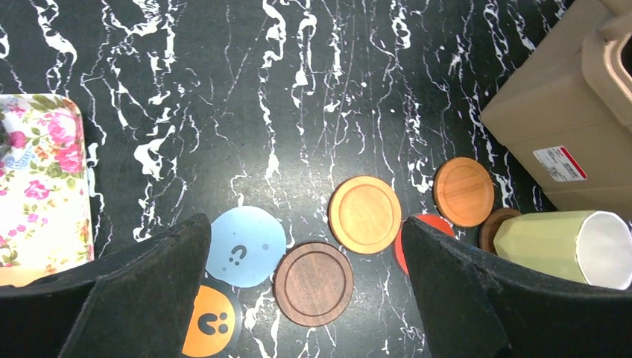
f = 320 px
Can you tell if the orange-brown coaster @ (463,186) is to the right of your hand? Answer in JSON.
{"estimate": true}

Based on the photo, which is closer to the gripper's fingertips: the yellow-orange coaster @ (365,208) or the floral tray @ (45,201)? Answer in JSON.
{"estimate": "yellow-orange coaster"}

